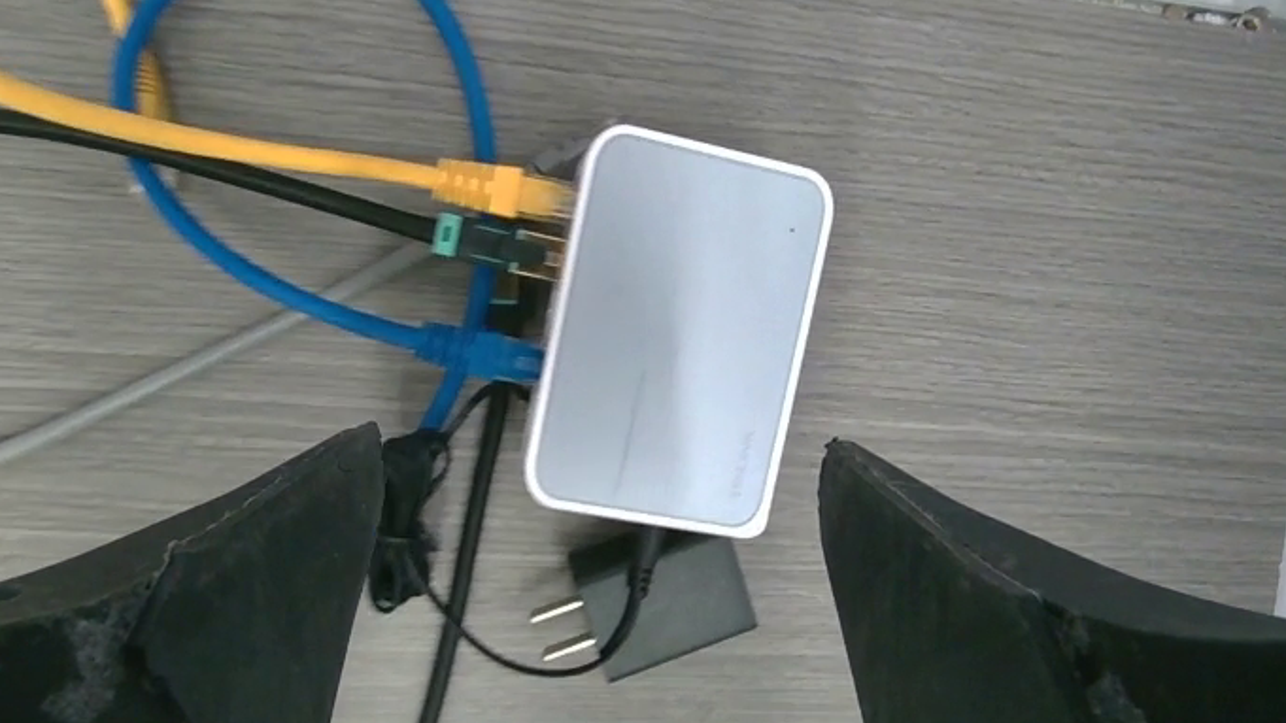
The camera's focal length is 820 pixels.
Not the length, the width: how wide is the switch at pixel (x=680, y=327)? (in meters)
roughly 0.071 m

